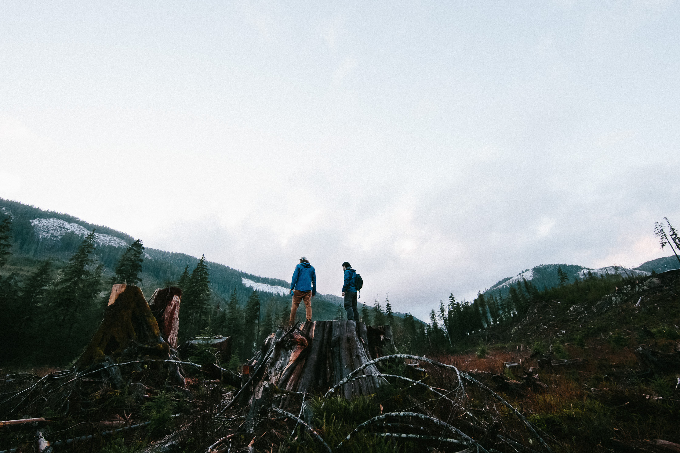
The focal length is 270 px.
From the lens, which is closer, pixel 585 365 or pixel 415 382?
pixel 415 382

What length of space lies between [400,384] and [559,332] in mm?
46734

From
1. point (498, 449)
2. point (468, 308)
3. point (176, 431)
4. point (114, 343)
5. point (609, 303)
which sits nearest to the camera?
point (498, 449)

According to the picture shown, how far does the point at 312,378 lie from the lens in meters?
4.76

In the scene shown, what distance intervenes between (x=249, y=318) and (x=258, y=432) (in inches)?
2125

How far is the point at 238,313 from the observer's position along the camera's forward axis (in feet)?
209

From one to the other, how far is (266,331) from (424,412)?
57.6 meters

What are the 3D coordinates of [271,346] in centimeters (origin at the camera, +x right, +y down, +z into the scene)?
(-145, 256, 568)

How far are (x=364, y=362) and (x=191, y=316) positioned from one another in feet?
125

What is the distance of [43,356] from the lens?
1062 inches

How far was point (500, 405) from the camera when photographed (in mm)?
5080

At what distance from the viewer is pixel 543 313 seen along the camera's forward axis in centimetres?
5440

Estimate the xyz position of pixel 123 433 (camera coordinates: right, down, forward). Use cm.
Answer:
(-319, 306, 392)

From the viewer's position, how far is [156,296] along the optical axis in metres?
8.70

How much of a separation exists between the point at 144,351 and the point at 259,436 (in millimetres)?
5418

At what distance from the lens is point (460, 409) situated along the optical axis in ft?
11.7

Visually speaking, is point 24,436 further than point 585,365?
No

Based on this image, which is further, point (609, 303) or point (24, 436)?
point (609, 303)

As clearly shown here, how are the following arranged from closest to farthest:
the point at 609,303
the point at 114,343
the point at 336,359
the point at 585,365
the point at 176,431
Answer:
the point at 176,431 → the point at 336,359 → the point at 114,343 → the point at 585,365 → the point at 609,303

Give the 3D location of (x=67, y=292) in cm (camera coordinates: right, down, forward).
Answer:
(-3008, 738, 2937)

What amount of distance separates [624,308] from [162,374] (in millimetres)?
44079

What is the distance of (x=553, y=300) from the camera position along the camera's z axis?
58.2 m

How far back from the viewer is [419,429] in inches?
122
